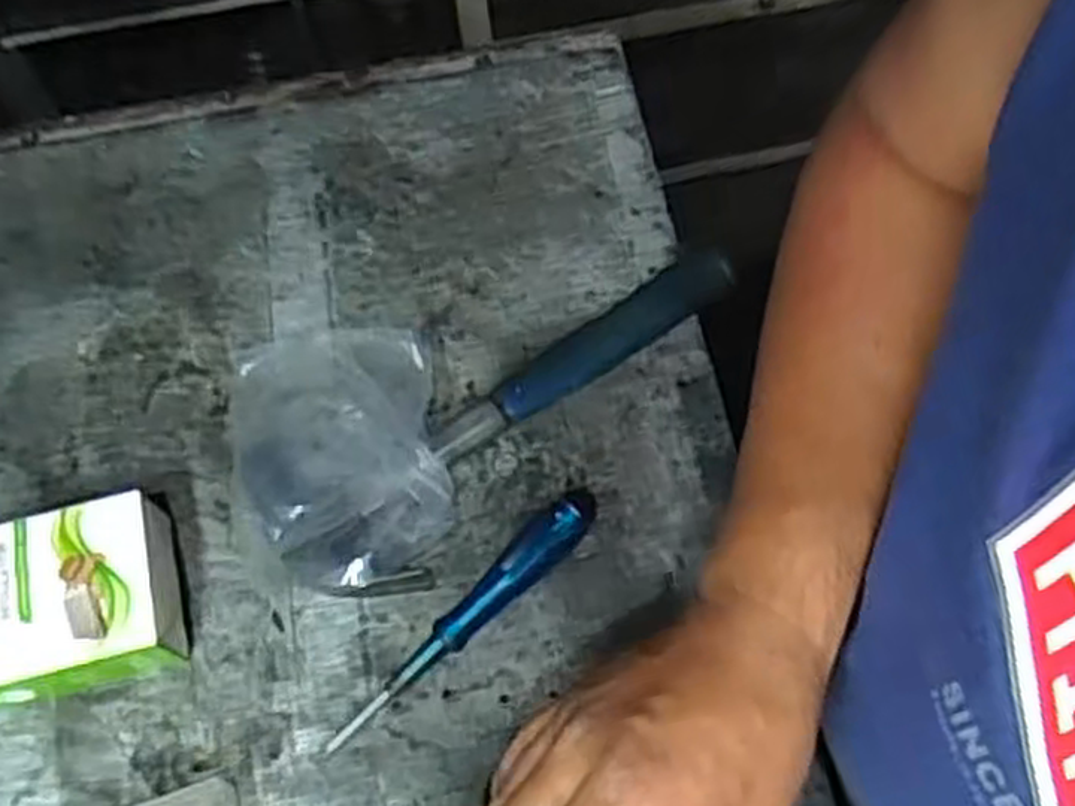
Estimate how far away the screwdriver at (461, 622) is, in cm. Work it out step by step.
Edge pixels: (329, 754), (591, 492)
Actual size across the line of sight ≈ 21.0 cm
Size in the image = √((591 - 329)² + (754 - 492)²) = 371 px
Focal length ≈ 1050 px
Distance = focal length · actual size / size in the image = 1050 · 21.0 / 371 = 59.4 cm
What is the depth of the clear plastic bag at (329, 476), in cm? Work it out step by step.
Edge pixels: (341, 329), (341, 594)
Actual size across the line of sight ≈ 15.8 cm
Size in the image = 594 - 329 = 265 px
Distance = focal length · actual size / size in the image = 1050 · 15.8 / 265 = 62.6 cm
